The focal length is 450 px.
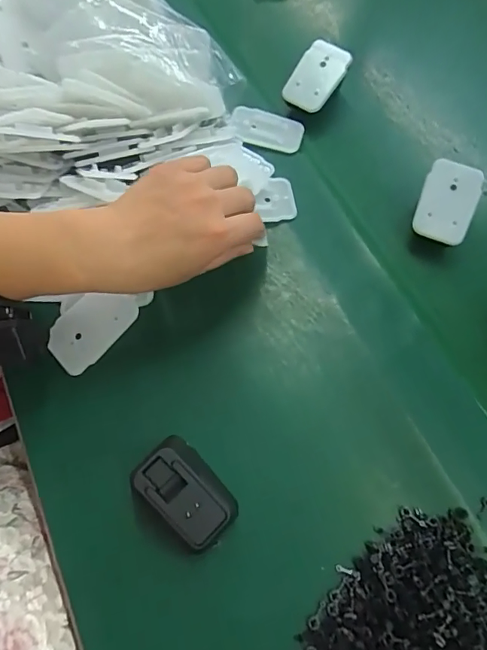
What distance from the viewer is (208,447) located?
1.130 feet

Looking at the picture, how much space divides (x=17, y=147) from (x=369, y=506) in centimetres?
37.3

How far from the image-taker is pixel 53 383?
0.329 metres

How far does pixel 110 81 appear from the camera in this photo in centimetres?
34.9

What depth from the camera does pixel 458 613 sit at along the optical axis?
0.890 feet

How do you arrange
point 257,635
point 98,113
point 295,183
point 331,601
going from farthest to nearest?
1. point 295,183
2. point 98,113
3. point 257,635
4. point 331,601

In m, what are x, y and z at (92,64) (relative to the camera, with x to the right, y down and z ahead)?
(-0.118, -0.204, 0.347)

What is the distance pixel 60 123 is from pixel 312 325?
0.253m

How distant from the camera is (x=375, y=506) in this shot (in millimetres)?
325

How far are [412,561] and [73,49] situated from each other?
438mm

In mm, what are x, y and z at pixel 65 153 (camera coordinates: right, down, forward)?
(-147, -142, 371)

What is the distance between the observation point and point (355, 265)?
36.3 cm

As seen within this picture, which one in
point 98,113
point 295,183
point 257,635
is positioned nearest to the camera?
point 257,635

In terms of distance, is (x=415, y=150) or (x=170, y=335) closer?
(x=170, y=335)

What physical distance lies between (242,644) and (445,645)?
130mm

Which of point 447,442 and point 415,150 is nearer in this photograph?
point 447,442

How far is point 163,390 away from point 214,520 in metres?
0.100

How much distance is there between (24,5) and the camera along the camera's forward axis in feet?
1.160

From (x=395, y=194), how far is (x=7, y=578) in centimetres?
41.5

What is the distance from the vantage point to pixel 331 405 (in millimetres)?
337

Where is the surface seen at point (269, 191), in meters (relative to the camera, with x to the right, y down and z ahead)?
(0.022, -0.115, 0.382)

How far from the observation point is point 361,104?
436 millimetres

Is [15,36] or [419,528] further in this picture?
[15,36]
